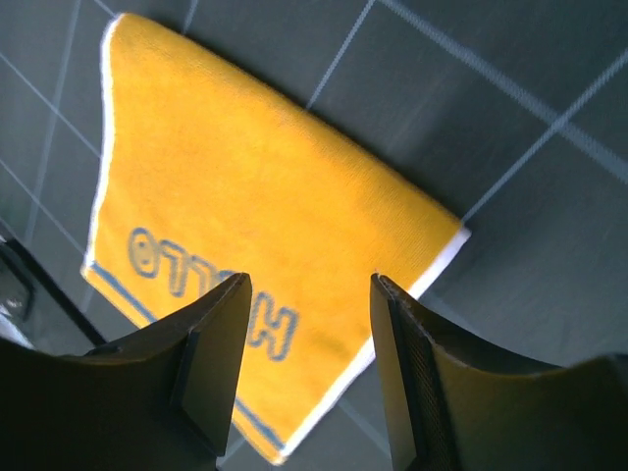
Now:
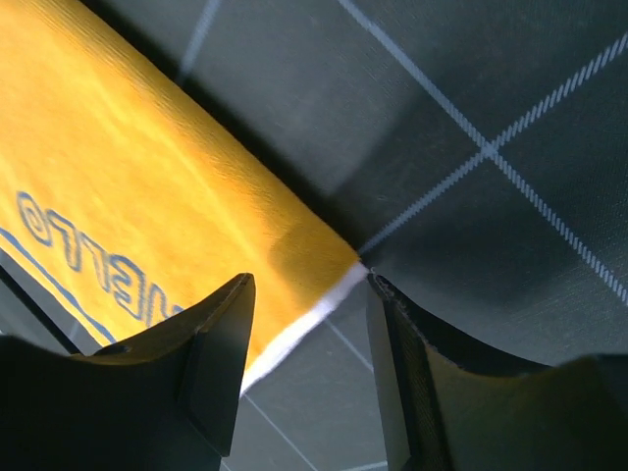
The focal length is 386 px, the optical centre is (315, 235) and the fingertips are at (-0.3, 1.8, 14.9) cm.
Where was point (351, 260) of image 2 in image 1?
[454, 230]
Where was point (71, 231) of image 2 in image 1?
[181, 256]
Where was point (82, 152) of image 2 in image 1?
[208, 181]
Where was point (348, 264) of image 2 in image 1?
[451, 234]
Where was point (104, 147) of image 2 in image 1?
[231, 173]
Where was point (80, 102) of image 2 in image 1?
[218, 138]
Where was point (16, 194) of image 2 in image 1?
[130, 232]
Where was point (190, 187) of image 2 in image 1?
[311, 192]
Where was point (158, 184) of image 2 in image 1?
[278, 196]
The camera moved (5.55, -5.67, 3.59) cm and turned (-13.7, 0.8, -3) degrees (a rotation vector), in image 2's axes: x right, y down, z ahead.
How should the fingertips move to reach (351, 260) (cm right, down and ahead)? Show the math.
Match in image 1: (454, 230)
Lens distortion: small
Without the rotation = (454, 230) rotated by (13.7, -0.8, 3) degrees = (455, 143)
Disparity in y = 143 - 260 = -117 px
Pixels from centre = 143 - 235 = -92 px
Depth = (focal length * move down - pixels from centre * move ahead) / disparity = (386 * (-5.67) - (-92) * 3.59) / (-117) = (-2188.62 - (-330.28)) / (-117) = -1858.34 / (-117) = 15.9 cm
Right of the camera = (x - centre x) * depth / focal length = (351 - 315) * 15.9 / 386 = 1.5 cm
Down from the camera = (y - centre y) * depth / focal length = (260 - 235) * 15.9 / 386 = 1.0 cm
From the fingertips = (right, down, depth) - fingertips = (1.5, 1.0, 15.9) - (-0.3, 1.8, 14.9) = (1.8, -0.8, 1.0) cm
Would the fingertips close on that exact spot? maybe
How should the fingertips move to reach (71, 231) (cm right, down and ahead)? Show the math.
Match in image 1: (181, 256)
Lens distortion: small
Without the rotation = (181, 256) rotated by (13.7, -0.8, 3) degrees = (174, 155)
Disparity in x = 174 - 71 = 103 px
Pixels from centre = 174 - 315 = -141 px
Depth = (focal length * move right - pixels from centre * move ahead) / disparity = (386 * 5.55 - (-141) * 3.59) / 103 = (2142.3 - (-506.19)) / 103 = 2648.49 / 103 = 25.7 cm
Right of the camera ~ -16.5 cm
Down from the camera ~ -0.3 cm
From the fingertips = (right, down, depth) - fingertips = (-16.5, -0.3, 25.7) - (-0.3, 1.8, 14.9) = (-16.2, -2.1, 10.8) cm
Would the fingertips close on that exact spot? no
